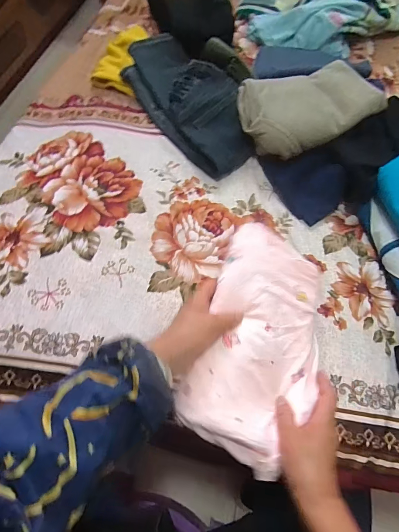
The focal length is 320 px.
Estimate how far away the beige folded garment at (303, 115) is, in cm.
66.8
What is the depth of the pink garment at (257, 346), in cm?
42.6
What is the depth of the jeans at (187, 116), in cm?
70.2
